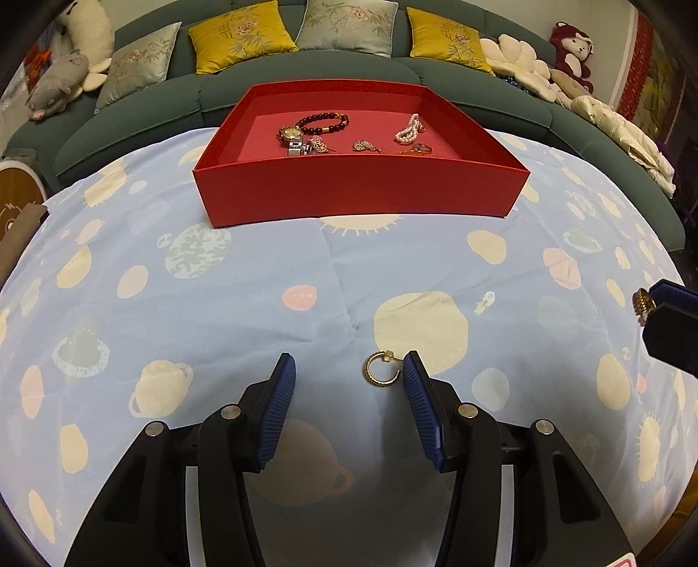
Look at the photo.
which is nearer, point (x=269, y=295) or point (x=192, y=88)
Point (x=269, y=295)

For this image, determine the depth of point (x=494, y=375).
12.6 centimetres

How far is point (x=361, y=91) from where the picture was taken?
29.1 centimetres

